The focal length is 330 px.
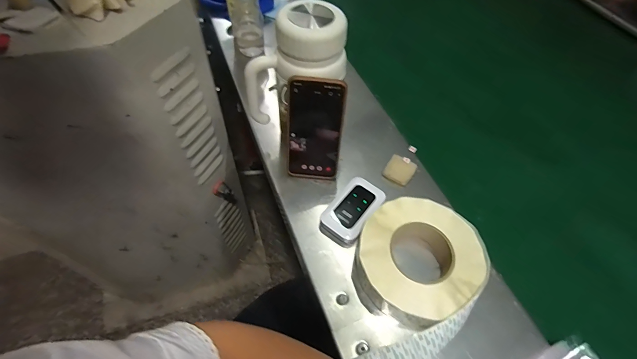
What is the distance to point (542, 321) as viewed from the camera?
0.628 metres

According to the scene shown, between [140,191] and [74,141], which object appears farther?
[140,191]

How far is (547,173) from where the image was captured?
0.746 m

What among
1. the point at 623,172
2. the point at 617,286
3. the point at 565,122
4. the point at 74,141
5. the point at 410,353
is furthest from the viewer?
the point at 565,122

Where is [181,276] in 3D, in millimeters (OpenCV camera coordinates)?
(-389, 275, 954)

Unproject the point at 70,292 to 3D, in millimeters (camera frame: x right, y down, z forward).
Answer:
(-811, 368, 1105)

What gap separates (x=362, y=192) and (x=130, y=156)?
0.385 meters

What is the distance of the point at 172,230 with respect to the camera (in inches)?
30.32

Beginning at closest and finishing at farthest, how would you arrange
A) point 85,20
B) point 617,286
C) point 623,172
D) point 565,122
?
point 85,20
point 617,286
point 623,172
point 565,122

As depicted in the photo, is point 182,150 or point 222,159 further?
point 222,159

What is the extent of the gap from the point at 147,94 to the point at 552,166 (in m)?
0.838

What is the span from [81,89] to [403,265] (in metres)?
0.485

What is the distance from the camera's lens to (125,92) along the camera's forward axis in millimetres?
452

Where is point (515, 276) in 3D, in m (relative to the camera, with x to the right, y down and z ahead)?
(0.433, 0.213, 0.707)

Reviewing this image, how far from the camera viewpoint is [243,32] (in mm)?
657

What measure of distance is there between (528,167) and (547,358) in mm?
527

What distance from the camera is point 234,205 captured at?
0.893 m

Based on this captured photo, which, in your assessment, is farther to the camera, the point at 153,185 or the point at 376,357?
the point at 153,185

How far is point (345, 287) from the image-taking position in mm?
425

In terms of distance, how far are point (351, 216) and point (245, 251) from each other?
0.753m

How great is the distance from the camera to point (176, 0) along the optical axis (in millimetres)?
459

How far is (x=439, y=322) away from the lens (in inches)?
14.12

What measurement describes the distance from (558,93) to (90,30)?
0.919 meters
